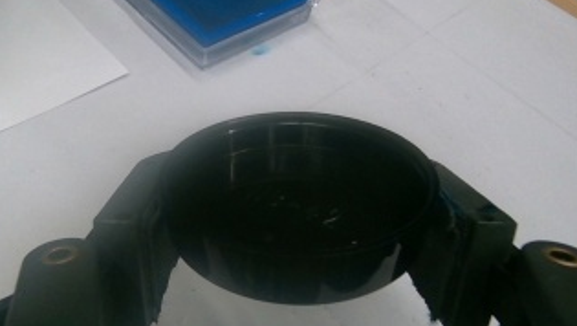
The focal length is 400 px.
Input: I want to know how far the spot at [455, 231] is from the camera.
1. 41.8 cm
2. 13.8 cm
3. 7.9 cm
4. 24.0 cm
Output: 3. 7.9 cm
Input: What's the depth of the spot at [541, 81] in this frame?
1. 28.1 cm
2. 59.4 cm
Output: 1. 28.1 cm
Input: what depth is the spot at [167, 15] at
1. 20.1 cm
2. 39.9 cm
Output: 1. 20.1 cm
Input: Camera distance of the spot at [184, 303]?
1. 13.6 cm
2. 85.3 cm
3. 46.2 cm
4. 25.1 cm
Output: 1. 13.6 cm
